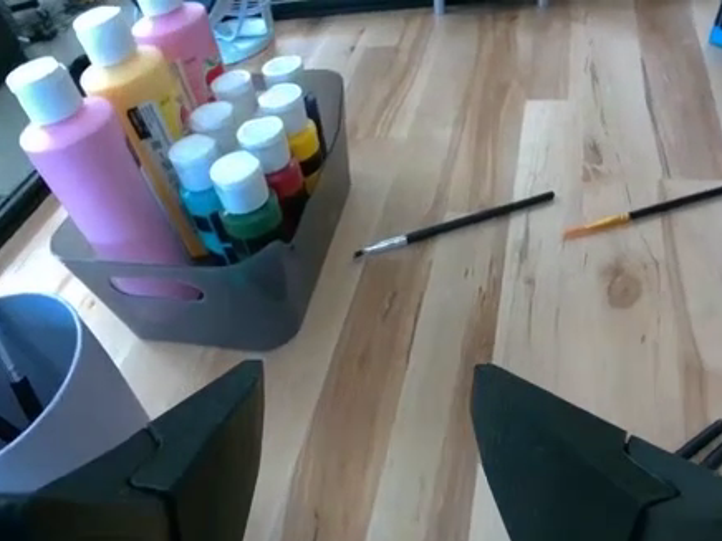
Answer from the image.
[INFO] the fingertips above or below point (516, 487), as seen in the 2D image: Above
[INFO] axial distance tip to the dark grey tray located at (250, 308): 7.0in
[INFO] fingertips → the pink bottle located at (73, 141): 8.6in
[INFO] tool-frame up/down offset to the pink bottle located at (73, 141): Up 1.6in
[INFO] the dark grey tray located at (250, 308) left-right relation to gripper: Left
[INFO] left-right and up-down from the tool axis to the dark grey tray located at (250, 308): Left 1.9in / down 1.9in
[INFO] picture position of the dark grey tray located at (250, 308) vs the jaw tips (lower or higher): Higher
